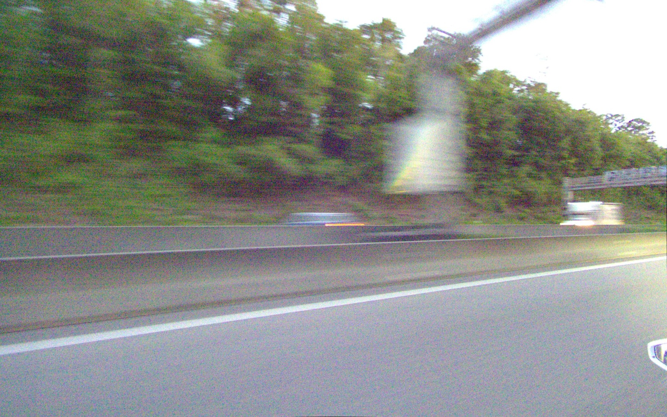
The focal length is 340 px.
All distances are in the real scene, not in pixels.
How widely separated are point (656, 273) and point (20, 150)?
35456mm

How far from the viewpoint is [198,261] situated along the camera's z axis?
5256 mm

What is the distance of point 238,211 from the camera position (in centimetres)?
3062

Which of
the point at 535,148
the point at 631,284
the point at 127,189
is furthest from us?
the point at 535,148

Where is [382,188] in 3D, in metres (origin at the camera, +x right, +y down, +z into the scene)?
(5.33, -2.49, 39.32)

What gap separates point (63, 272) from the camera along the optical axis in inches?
174

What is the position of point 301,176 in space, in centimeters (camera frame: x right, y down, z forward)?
(-382, -375, 3799)

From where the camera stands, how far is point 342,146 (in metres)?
46.2

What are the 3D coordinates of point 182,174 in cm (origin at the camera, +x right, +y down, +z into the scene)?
(-1472, -331, 3272)

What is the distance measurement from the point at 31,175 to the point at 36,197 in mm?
2102

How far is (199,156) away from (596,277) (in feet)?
100

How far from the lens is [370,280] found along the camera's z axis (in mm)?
6750

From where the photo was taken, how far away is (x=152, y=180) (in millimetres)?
30729

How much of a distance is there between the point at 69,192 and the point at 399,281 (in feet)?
92.8

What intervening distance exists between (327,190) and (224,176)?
1270 cm

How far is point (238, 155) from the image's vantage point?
32.5 meters

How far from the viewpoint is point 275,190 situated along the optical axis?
1408 inches

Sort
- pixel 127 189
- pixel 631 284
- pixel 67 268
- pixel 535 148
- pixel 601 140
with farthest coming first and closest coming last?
pixel 601 140, pixel 535 148, pixel 127 189, pixel 631 284, pixel 67 268

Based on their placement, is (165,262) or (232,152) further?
(232,152)

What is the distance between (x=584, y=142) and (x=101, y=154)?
245 feet

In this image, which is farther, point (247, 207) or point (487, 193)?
point (487, 193)

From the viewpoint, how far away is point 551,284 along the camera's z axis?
7.30 m

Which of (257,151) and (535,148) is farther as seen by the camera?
(535,148)
